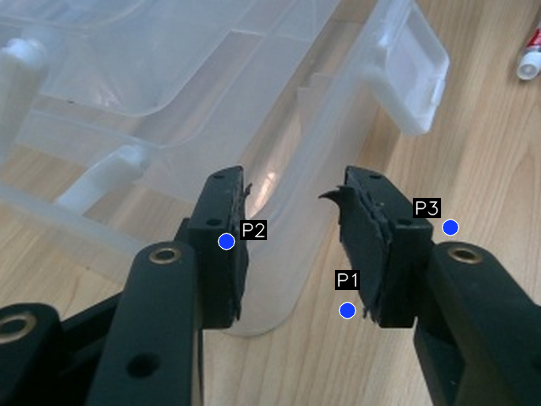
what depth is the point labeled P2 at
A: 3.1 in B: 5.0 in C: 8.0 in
A
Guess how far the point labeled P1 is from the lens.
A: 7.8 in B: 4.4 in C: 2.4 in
A
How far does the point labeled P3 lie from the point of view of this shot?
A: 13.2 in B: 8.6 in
B
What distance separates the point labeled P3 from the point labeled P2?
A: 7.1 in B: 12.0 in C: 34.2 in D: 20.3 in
A
